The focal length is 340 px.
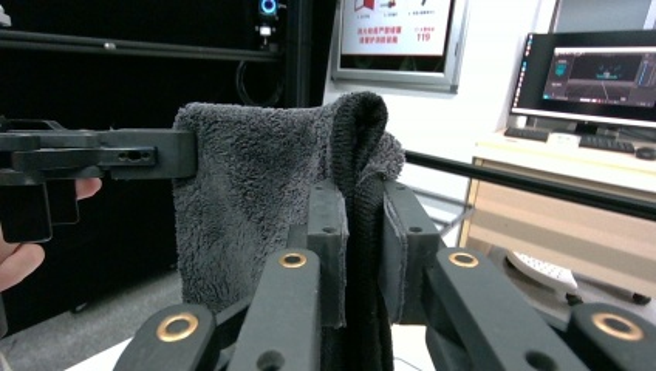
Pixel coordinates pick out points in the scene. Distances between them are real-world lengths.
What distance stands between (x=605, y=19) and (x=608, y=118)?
473 millimetres

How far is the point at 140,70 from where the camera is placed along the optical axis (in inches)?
43.61

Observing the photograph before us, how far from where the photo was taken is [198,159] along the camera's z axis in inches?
6.85

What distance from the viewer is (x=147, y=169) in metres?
0.166

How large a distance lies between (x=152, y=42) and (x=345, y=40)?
0.832 meters

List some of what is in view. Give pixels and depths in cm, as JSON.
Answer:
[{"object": "towel", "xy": [256, 201], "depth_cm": 15.8}]

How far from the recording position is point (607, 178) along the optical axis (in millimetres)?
1054

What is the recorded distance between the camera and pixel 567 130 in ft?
4.923

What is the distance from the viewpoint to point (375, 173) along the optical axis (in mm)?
102

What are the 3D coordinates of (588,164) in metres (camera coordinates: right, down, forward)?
(0.850, -0.067, 1.086)

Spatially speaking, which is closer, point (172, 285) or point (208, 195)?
point (208, 195)

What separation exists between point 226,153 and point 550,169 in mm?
1278

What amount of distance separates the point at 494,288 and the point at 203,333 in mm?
51

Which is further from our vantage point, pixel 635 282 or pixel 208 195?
pixel 635 282

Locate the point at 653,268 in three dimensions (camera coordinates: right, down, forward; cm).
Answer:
(104.2, 26.6, 106.9)

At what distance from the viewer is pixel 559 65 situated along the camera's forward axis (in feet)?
4.638

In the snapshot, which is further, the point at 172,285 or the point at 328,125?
the point at 172,285

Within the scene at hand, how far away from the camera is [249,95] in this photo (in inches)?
58.51
